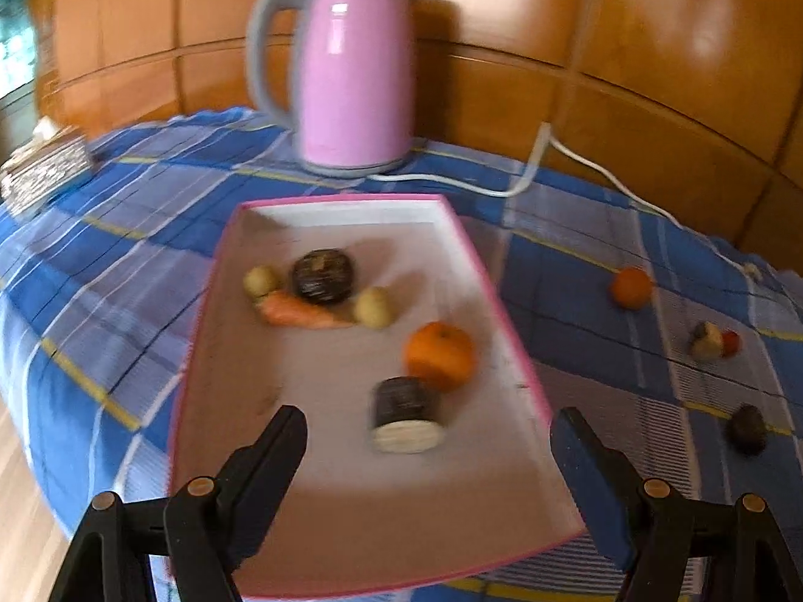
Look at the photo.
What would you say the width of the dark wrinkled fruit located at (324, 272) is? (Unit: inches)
1.7 in.
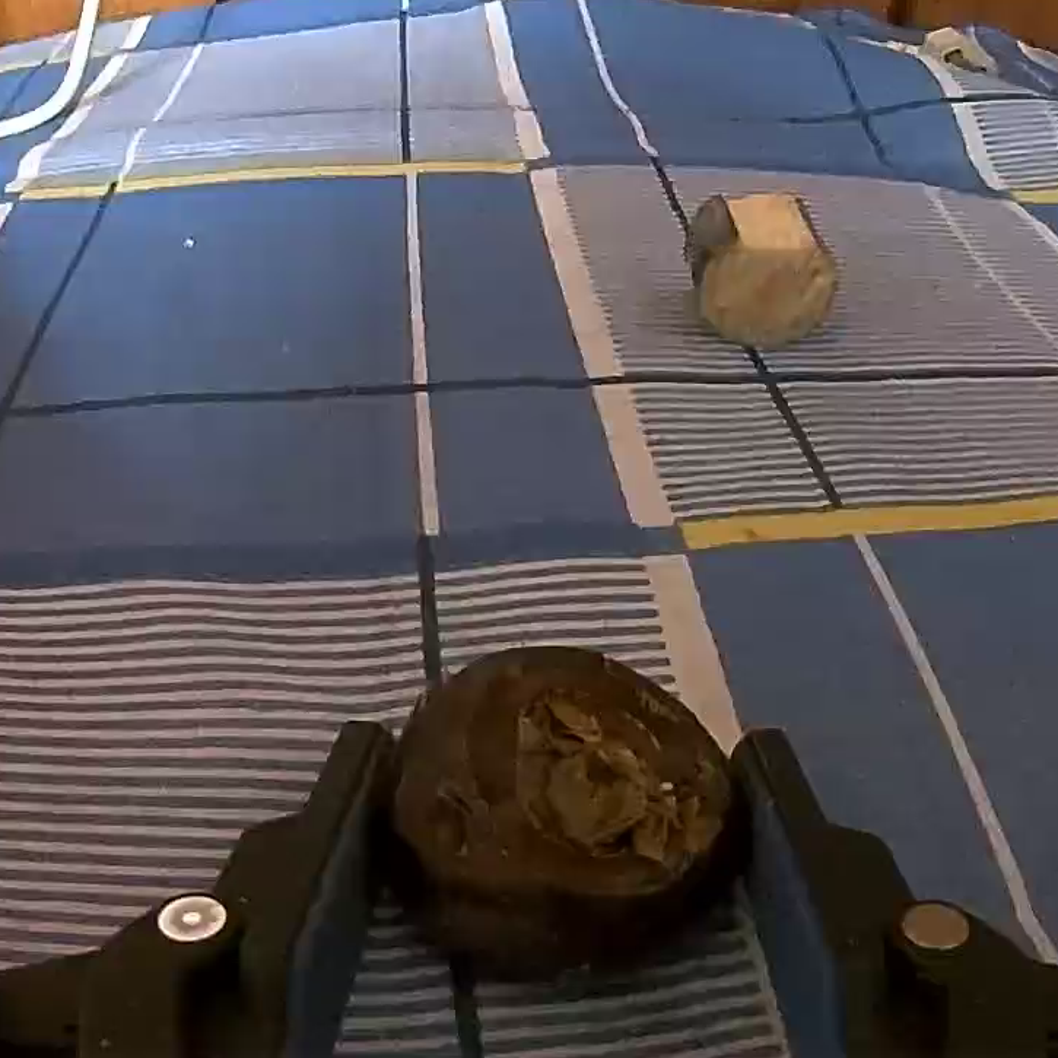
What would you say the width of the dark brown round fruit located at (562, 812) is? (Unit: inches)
1.5 in.
